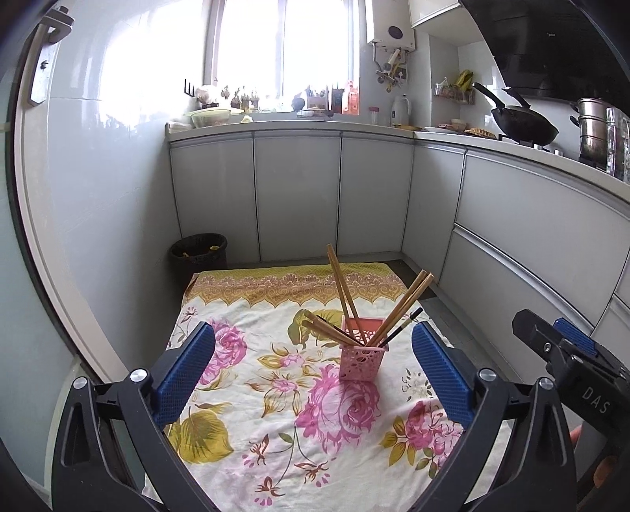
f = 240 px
Query: depth from camera for the spot at x=240, y=173
Report lengths in cm.
Result: Depth: 101.2 cm.
Query: Along the viewing direction, how far away is the flowery cloth at x=244, y=398 in cm?
Result: That's 35.5 cm.
Query: Determine whether the pink holder at x=361, y=351 is located at a distance greater than 20 cm from the camera. (Y/N)
Result: Y.
Query: the depth at the spot at x=361, y=179 in cm?
Result: 113.8 cm from the camera.
Query: Ranking the spot at x=363, y=252 and the spot at x=175, y=176 by distance from the camera, which comes out farther?
Result: The spot at x=363, y=252 is the farther one.
Query: Is the spot at x=353, y=214 less than 200 cm away from where the picture was taken? (Y/N)
Result: Y.
